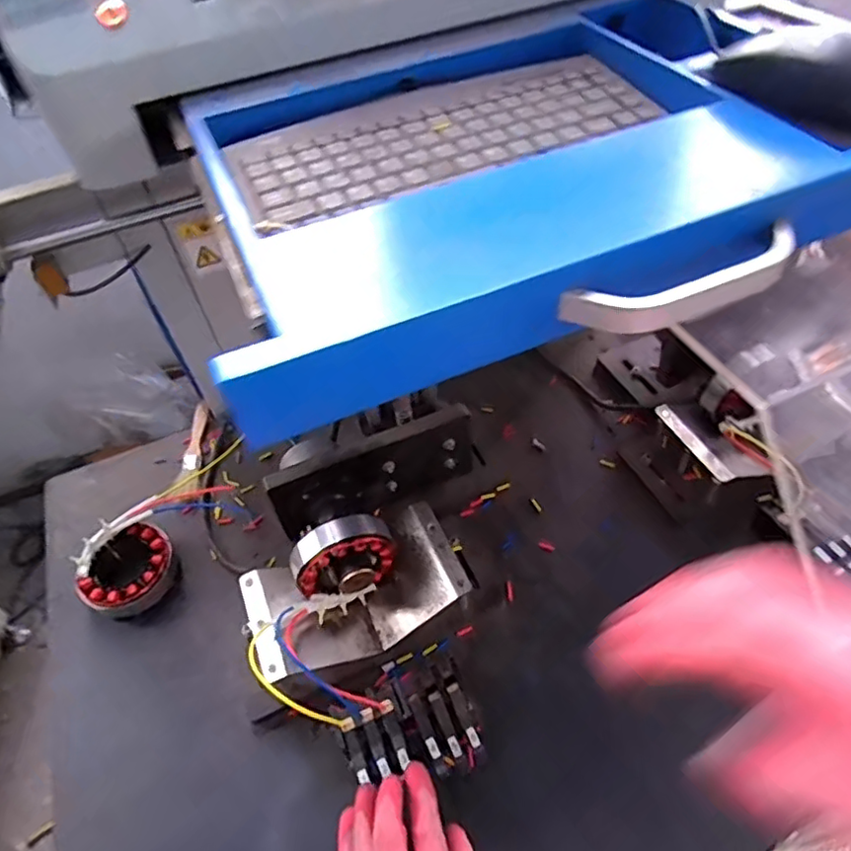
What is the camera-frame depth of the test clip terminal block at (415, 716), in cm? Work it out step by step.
Edges: (345, 758), (472, 701)
Physical size parallel to the image plane: about 11.1 cm
Size in the image = sqrt((472 - 345)^2 + (758 - 701)^2) = 139 px
Focal length: about 610 px
Depth = focal length * physical size / size in the image = 610 * 11.1 / 139 = 48.7 cm
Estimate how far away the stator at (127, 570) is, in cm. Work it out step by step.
Edges: (76, 570), (180, 570)
Physical size parallel to the image plane: about 10.2 cm
Size in the image = 180 - 76 = 104 px
Depth = focal length * physical size / size in the image = 610 * 10.2 / 104 = 59.8 cm
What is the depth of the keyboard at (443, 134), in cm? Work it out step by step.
Edges: (244, 193), (622, 78)
Physical size parallel to the image plane: about 28.1 cm
Size in the image = sqrt((622 - 244)^2 + (193 - 78)^2) = 395 px
Depth = focal length * physical size / size in the image = 610 * 28.1 / 395 = 43.4 cm
